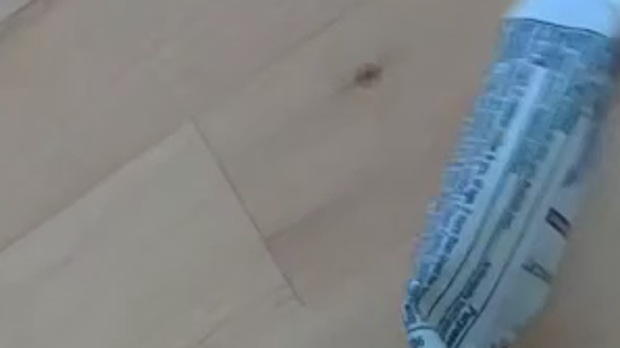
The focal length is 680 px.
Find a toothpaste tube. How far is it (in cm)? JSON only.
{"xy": [517, 199], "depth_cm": 10.6}
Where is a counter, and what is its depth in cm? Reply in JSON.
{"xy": [21, 209], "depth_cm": 14.5}
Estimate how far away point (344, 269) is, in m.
0.13
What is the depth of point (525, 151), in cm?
10.6
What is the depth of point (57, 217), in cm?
14.4
